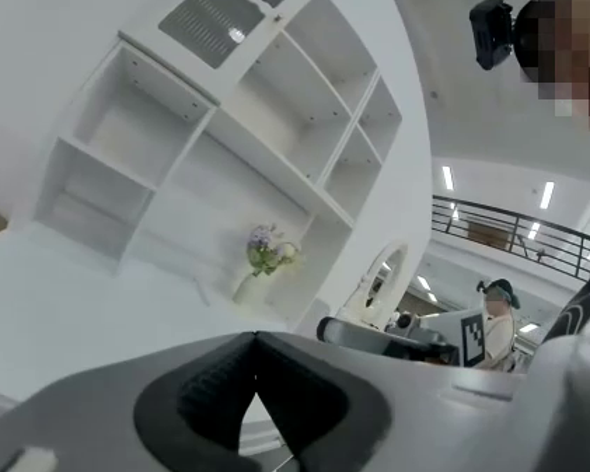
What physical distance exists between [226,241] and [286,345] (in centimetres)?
77.4

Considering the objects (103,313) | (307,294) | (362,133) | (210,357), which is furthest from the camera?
(307,294)

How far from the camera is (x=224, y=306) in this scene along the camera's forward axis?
692mm

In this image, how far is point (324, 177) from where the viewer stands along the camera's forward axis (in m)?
0.717

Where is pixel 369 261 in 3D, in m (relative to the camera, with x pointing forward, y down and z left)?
(1.572, 0.187, -0.554)

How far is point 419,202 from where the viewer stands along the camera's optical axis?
1.913m

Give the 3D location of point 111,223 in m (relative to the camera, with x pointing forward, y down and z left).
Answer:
(0.523, -0.038, 0.581)

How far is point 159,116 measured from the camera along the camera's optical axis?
533mm

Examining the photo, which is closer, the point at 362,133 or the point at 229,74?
the point at 229,74

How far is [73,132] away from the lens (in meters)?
0.298

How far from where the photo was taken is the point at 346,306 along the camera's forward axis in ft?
5.200

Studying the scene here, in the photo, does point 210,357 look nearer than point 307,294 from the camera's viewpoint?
Yes

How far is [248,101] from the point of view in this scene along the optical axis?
70.4cm

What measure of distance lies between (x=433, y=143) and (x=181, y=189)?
541.8 cm

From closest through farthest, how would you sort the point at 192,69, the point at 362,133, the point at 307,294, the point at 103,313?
the point at 103,313 < the point at 192,69 < the point at 362,133 < the point at 307,294

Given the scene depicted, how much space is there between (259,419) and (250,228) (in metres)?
0.682

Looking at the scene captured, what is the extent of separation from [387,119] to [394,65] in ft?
2.186

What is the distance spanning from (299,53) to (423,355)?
768 millimetres

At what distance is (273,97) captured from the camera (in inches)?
29.91

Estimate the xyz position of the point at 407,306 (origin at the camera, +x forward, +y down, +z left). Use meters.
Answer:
(5.852, 2.016, -3.292)

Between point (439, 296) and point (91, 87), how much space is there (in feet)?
23.558

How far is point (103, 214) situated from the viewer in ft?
1.644

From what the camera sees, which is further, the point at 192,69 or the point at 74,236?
the point at 74,236
